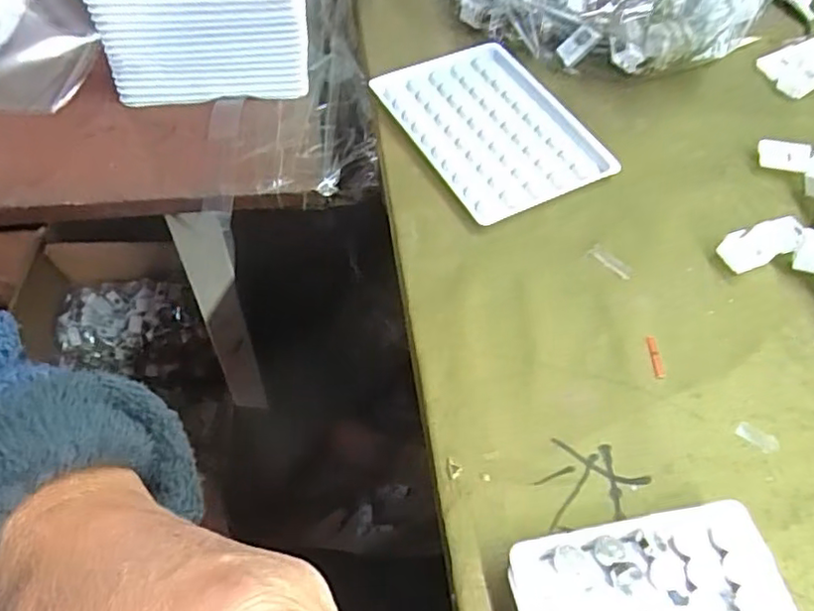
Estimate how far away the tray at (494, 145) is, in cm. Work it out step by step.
Endpoints: (370, 80), (620, 169)
Real size ≈ 15.5 cm
Size in pixels = √((620 - 370)² + (169 - 80)²) = 265 px
Focal length ≈ 640 px
Distance = focal length · real size / size in pixels = 640 · 15.5 / 265 = 37.4 cm
